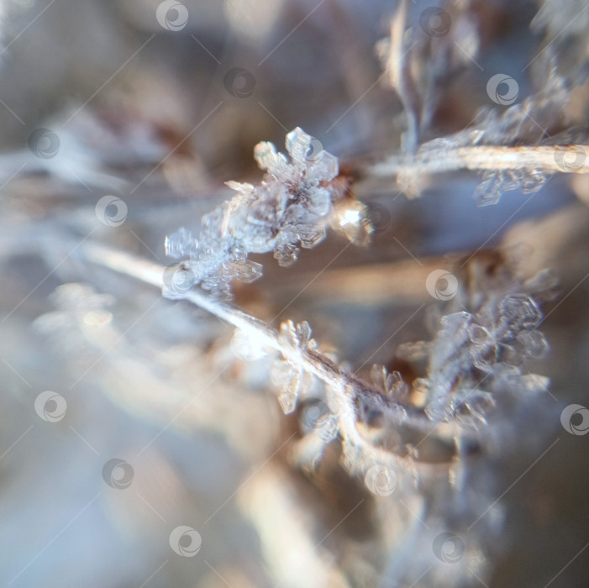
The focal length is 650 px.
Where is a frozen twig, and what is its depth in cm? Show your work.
Location: (299, 357)
Edge pixels: (90, 244), (445, 465)
Size in pixels = √((445 − 90)² + (465 − 244)²) = 418 px
Physical size ≈ 1.3 cm
Depth = focal length × physical size / size in pixels = 650 × 1.3 / 418 = 2.0 cm
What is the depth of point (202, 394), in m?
0.023
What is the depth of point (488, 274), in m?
0.020
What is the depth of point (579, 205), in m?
0.020
